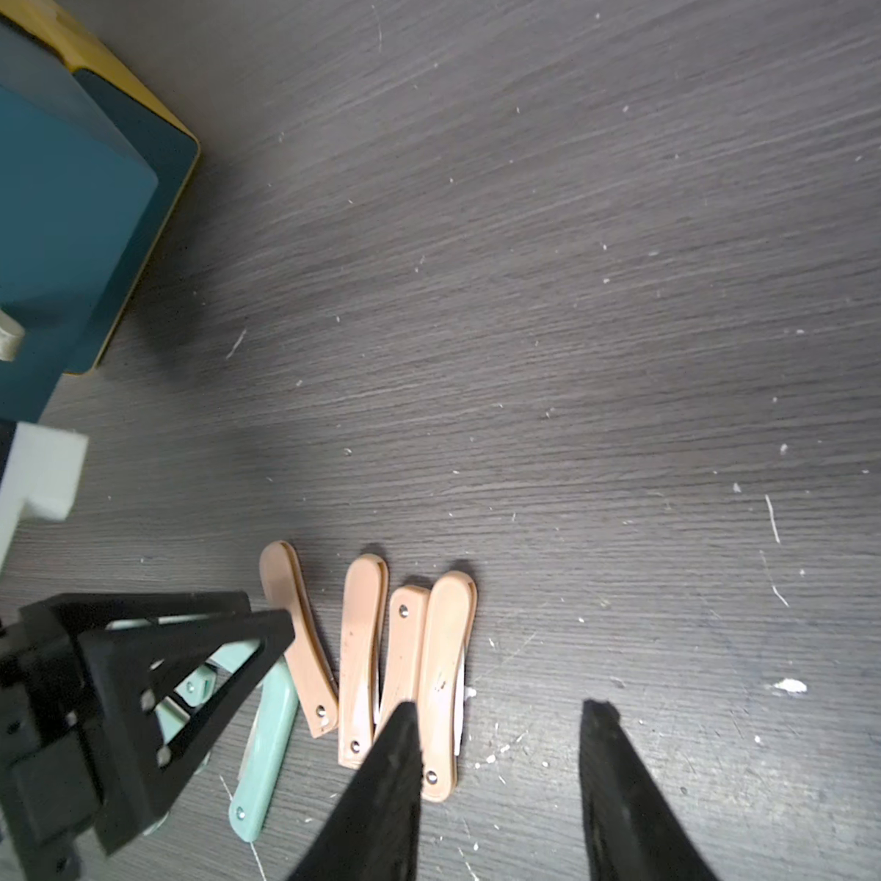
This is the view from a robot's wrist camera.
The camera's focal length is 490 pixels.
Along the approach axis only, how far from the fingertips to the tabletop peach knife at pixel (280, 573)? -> about 15.9 cm
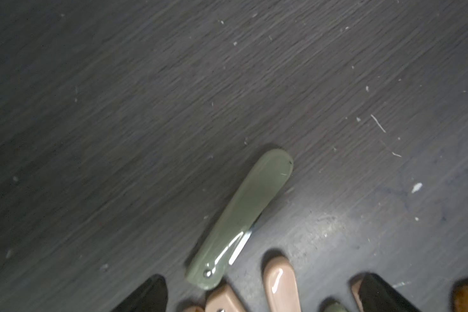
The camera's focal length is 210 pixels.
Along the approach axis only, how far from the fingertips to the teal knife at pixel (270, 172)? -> about 6.2 cm
